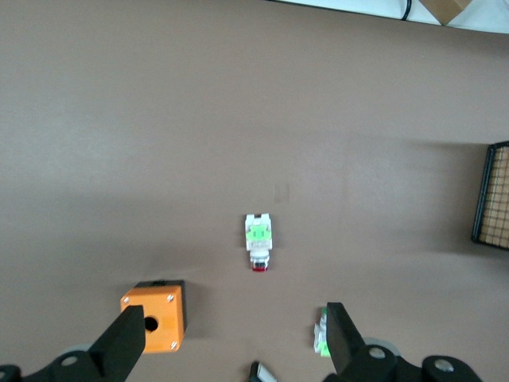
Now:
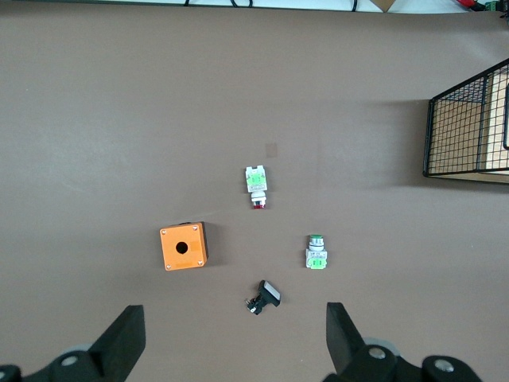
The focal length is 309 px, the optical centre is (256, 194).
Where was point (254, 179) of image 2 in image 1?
[257, 233]
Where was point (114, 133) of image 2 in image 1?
[72, 152]
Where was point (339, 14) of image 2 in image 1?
[384, 22]
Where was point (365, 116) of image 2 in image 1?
[406, 159]
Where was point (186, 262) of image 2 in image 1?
[154, 343]
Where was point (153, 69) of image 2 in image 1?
[131, 71]
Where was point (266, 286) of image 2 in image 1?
[259, 373]
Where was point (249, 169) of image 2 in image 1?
[250, 218]
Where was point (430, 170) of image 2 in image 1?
[482, 237]
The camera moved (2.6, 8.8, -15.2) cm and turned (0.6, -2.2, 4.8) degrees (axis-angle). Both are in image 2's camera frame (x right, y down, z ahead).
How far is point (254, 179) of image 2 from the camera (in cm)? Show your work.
Match in image 1: (257, 233)
Lens distortion: small
With the camera's turn undone = (257, 233) rotated by (-0.6, 2.2, -4.8) degrees = (272, 236)
Parallax in y = 236 − 179 = 57 px
Pixels from centre = 236 − 194 = 42 px
Depth = (focal length × move down − pixels from centre × move ahead) ÷ parallax = (309 × 8.8 − 42 × (-15.2)) ÷ 57 = (2719.2 − (-638.4)) ÷ 57 = 3357.6 ÷ 57 = 58.9 cm
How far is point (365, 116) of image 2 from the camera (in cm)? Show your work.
Match in image 1: (406, 159)
Lens distortion: small
With the camera's turn undone = (406, 159) rotated by (-0.6, 2.2, -4.8) degrees = (417, 148)
Parallax in x = 417 − 365 = 52 px
Pixels from centre = 417 − 256 = 161 px
Depth = (focal length × move right − pixels from centre × move ahead) ÷ parallax = (309 × 2.6 − 161 × (-15.2)) ÷ 52 = (803.4 − (-2447.2)) ÷ 52 = 3250.6 ÷ 52 = 62.5 cm
